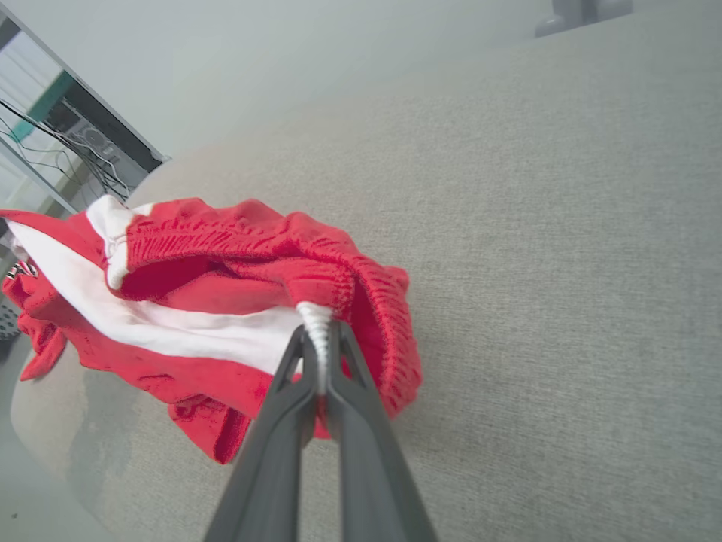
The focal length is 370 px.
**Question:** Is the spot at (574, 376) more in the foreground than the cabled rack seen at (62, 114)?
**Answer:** Yes.

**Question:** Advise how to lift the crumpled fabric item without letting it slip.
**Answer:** Pinch a thick fold of the fabric firmly between the jaws and lift it slowly.

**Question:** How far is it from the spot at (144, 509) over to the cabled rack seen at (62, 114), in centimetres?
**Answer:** 178.1

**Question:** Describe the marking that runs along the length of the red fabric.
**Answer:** A wide white stripe

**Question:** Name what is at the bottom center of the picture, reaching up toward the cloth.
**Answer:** It is a gray gripper with two narrow jaws.

